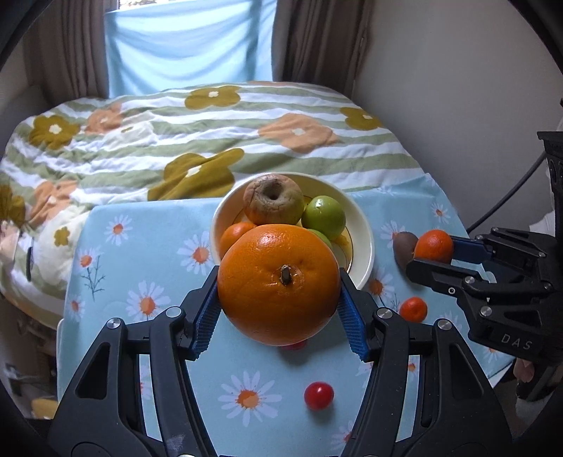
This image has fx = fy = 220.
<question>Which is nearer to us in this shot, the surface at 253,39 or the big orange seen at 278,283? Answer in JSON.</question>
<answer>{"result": "big orange seen at 278,283"}</answer>
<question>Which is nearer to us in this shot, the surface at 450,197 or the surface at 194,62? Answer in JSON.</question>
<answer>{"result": "surface at 450,197"}</answer>
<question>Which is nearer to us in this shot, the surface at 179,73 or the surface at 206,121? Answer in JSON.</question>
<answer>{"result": "surface at 206,121"}</answer>
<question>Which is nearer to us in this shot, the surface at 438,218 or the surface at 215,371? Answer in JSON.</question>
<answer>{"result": "surface at 215,371"}</answer>
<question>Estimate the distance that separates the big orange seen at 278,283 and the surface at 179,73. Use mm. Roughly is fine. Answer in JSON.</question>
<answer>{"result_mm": 1510}</answer>
